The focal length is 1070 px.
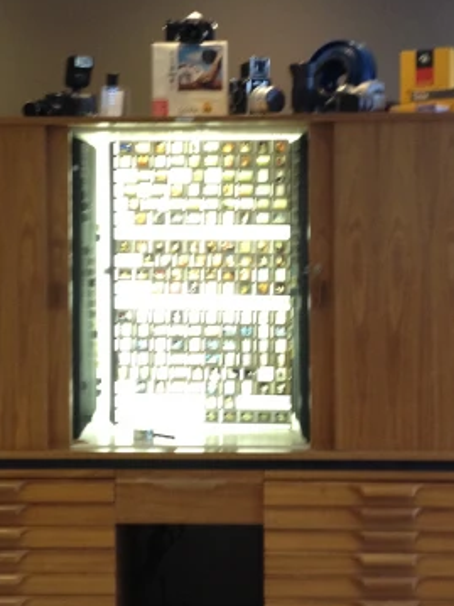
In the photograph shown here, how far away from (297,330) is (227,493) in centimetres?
54

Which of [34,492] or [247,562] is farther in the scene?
[247,562]

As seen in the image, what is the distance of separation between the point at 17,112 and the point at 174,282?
0.96 meters

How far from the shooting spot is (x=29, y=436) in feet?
10.3

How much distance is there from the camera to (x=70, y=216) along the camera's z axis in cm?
314

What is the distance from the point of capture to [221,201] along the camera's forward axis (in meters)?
3.36

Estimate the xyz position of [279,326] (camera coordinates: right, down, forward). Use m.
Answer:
(0.16, 0.07, 3.40)

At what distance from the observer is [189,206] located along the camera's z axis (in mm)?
3379

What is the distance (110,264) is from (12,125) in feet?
1.88

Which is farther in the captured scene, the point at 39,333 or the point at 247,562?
the point at 247,562

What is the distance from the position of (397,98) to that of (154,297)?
1.16m

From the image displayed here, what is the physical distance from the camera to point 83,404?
334 centimetres

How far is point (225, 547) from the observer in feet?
12.7

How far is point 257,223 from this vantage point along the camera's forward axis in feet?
11.0

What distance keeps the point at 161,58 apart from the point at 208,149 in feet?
1.13

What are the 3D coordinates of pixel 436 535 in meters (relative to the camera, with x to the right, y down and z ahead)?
(0.60, 0.66, 3.13)

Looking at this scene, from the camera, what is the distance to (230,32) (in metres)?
3.78

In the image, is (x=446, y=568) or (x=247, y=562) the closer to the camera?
(x=446, y=568)

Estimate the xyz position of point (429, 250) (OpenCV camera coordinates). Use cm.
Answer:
(58, -15, 309)

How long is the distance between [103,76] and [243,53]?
51 cm

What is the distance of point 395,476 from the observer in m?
3.12
